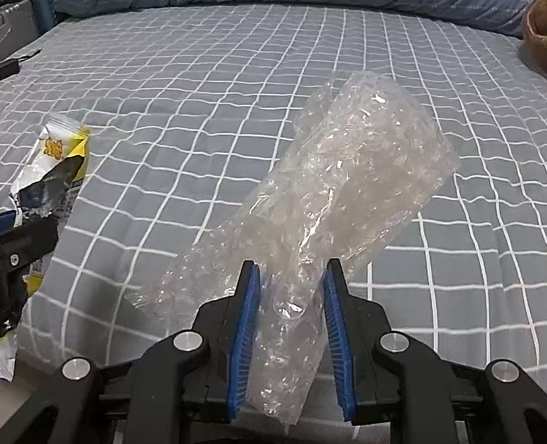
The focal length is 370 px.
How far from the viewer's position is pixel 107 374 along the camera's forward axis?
0.073 metres

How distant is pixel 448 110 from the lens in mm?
448

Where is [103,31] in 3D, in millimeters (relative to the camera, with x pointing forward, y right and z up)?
(804, -463, 491)

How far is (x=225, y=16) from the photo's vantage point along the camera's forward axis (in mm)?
812

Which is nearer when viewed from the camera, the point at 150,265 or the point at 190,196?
the point at 150,265

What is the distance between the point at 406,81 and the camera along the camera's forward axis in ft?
1.716

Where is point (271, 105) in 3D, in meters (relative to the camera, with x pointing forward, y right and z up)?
(0.469, -0.003, 0.153)

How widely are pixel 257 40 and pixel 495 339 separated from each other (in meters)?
0.662

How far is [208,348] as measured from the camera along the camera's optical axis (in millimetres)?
79

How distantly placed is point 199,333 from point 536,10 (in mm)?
861

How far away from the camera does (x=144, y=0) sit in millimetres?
897

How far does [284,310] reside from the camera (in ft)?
0.397

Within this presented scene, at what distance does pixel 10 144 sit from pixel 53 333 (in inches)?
12.50

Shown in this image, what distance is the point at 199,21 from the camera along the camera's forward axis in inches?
31.45

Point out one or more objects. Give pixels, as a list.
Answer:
- wrapper (54,165)
- clear bubble wrap sheet (333,183)

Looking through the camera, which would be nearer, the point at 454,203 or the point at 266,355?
the point at 266,355

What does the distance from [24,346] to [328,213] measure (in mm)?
333

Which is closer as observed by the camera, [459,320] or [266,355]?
[266,355]
